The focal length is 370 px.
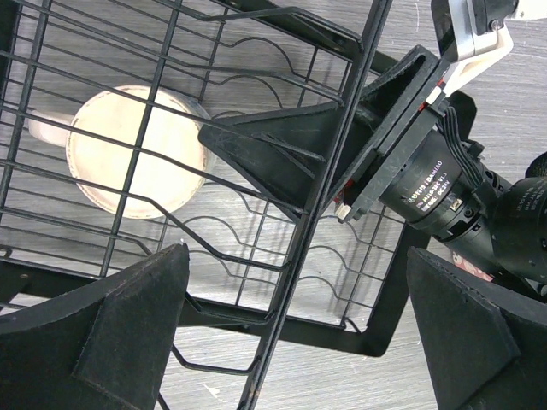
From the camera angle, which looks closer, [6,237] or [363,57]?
[363,57]

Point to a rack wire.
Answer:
(318, 206)

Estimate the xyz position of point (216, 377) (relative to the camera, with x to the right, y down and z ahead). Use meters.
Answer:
(-0.065, 0.201, 0.434)

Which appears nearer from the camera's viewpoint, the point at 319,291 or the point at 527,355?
the point at 527,355

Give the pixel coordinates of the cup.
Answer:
(98, 161)

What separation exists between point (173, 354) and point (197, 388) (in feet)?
0.172

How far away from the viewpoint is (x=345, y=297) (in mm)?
424

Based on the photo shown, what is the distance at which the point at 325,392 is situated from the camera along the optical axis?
1.531 feet

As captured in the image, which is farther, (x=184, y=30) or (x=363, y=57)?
(x=184, y=30)

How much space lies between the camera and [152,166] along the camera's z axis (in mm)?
210

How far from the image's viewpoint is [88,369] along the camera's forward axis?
83 mm

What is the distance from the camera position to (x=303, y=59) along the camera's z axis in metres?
0.355

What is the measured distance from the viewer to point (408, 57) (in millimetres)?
159

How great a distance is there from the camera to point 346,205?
21.1 cm

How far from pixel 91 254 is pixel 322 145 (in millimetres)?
271

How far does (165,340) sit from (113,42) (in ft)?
0.949

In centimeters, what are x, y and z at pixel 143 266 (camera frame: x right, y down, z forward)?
(-4.0, 1.9, 11.7)

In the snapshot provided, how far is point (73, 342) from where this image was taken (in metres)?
0.078

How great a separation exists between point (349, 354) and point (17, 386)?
45.1cm
